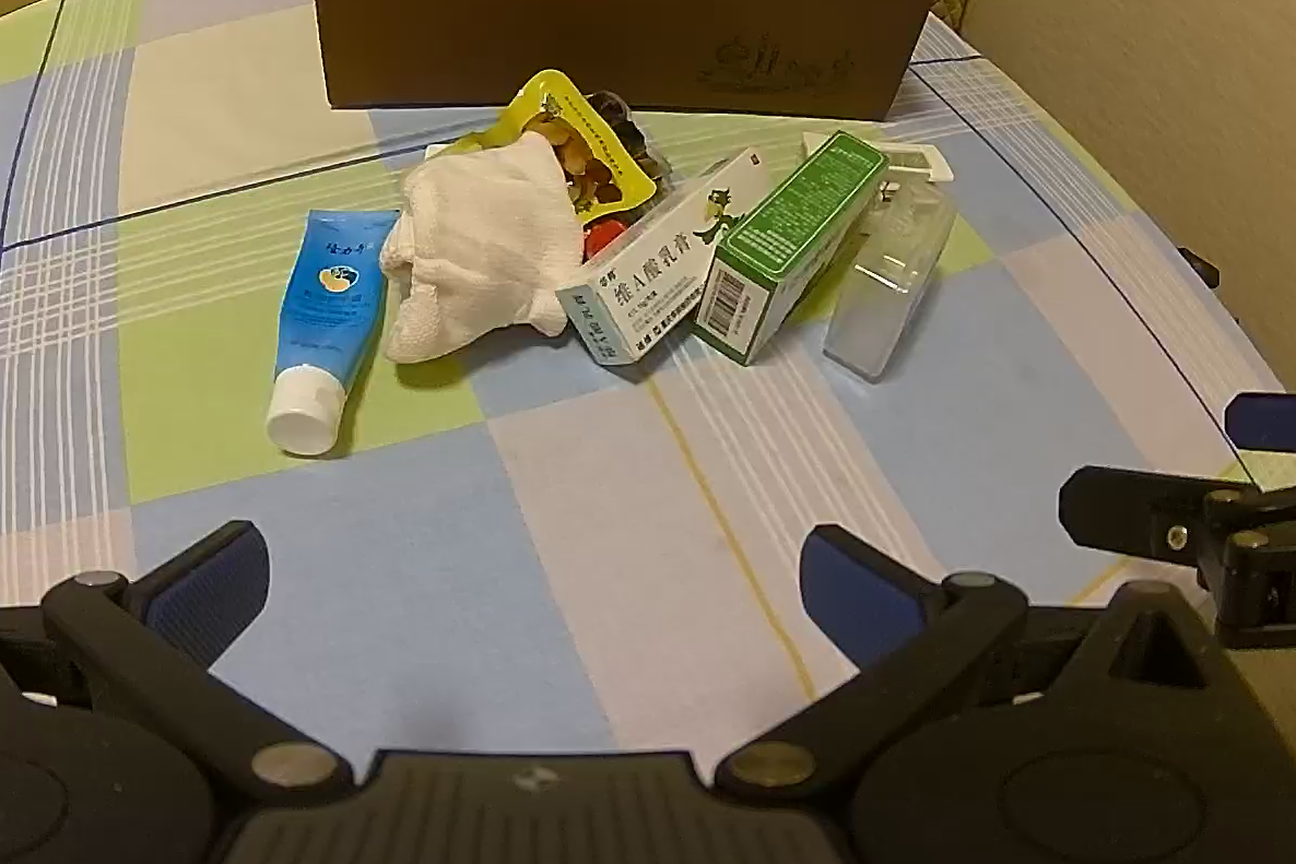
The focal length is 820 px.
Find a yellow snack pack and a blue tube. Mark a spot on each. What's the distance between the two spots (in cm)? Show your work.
Yellow snack pack: at (575, 137), depth ≈ 36.7 cm
Blue tube: at (329, 328), depth ≈ 32.3 cm
Gap across the image ≈ 13.5 cm
Depth gap = 36.7 − 32.3 = 4.4 cm
Total distance = √(gap across the image² + depth gap²) = √(13.5² + 4.4²) = 14.2 cm
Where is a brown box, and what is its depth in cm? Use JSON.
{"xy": [613, 0], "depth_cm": 39.4}
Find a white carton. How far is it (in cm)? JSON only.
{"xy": [657, 268], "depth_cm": 32.9}
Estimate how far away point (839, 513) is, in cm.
30.1
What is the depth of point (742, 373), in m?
0.34
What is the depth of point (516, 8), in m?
0.40
